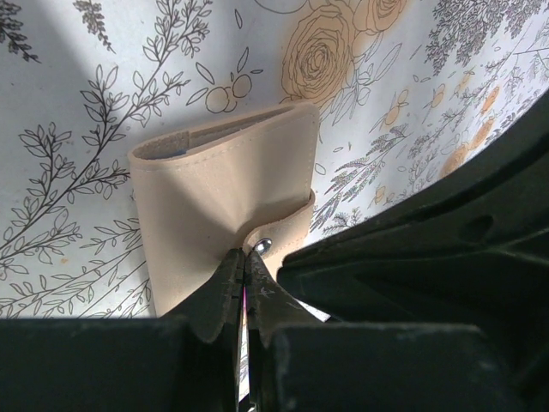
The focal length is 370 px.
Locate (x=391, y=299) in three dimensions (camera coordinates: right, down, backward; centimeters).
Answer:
(3.7, 2.9, -11.9)

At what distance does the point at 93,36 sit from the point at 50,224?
55 mm

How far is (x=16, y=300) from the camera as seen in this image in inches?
4.33

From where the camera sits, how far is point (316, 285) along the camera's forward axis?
0.439 ft

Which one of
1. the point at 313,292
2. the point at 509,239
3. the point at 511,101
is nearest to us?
the point at 509,239

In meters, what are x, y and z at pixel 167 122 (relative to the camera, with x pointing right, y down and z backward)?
(-0.034, -0.026, -0.114)

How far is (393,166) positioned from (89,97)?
0.642ft

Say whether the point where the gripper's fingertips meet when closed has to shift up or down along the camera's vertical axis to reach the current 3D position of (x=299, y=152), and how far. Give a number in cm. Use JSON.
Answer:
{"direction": "up", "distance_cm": 4.1}

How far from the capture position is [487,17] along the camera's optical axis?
22.1 cm

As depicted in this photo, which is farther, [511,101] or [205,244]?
[511,101]

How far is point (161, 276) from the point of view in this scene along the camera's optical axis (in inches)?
5.25

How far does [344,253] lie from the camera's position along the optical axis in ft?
0.397

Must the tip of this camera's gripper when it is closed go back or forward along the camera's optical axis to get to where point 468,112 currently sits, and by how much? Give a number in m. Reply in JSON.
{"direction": "forward", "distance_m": 0.134}

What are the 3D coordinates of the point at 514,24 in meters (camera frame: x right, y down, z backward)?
(0.156, -0.118, -0.252)

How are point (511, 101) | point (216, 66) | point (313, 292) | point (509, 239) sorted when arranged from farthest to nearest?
point (511, 101)
point (313, 292)
point (216, 66)
point (509, 239)

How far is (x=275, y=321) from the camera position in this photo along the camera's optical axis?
0.077m

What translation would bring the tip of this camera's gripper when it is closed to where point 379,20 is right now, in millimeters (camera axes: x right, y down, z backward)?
(57, -98, -9)

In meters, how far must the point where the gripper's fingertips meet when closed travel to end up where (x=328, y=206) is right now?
0.082

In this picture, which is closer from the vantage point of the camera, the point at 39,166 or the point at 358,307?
the point at 39,166

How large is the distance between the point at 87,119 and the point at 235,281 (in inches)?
2.39

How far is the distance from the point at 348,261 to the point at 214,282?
0.144ft

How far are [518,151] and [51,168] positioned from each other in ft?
0.393

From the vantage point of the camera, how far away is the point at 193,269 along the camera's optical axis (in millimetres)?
135

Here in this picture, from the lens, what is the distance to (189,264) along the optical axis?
0.132 metres

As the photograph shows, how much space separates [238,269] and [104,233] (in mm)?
47

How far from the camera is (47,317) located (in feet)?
0.396

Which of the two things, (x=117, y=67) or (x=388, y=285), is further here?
(x=388, y=285)
